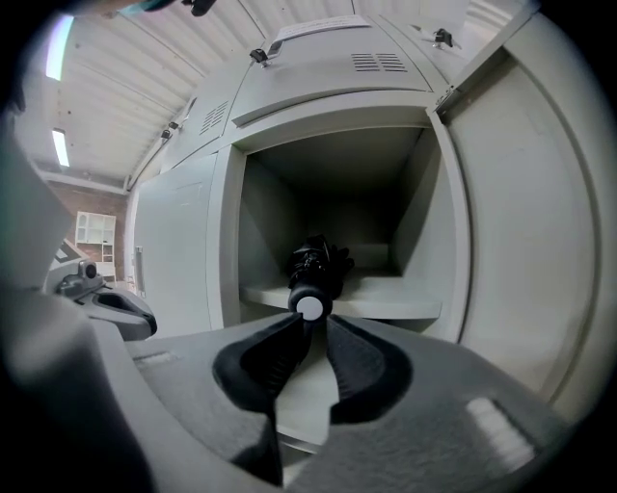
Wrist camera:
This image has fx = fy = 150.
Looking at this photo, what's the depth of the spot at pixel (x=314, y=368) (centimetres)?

27.2

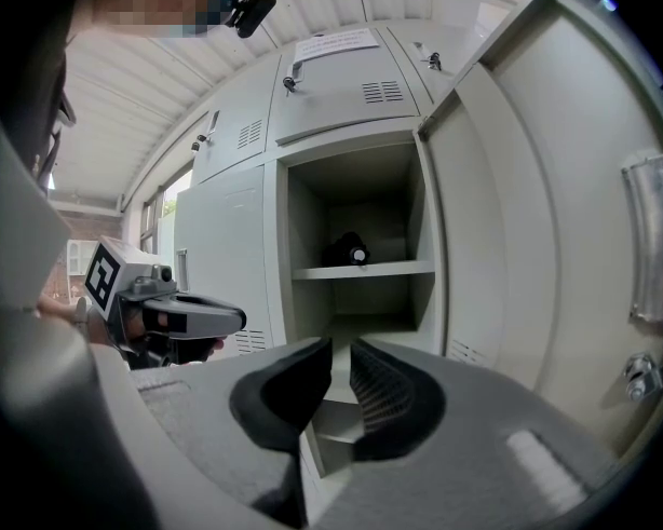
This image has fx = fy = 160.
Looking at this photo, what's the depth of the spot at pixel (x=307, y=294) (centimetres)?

39.2

